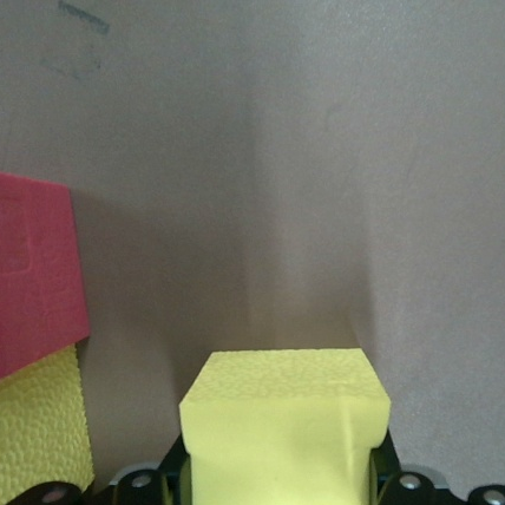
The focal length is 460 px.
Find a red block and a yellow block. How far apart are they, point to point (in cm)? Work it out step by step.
Red block: at (10, 295), depth ≈ 13.5 cm
Yellow block: at (282, 425), depth ≈ 13.2 cm
Offset across the image ≈ 8.9 cm
Depth offset = 13.5 − 13.2 = 0.3 cm
Total distance = √(offset across the image² + depth offset²) = √(8.9² + 0.3²) = 8.9 cm
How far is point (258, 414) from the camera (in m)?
0.131
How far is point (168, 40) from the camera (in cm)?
17.0
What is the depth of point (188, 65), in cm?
17.2
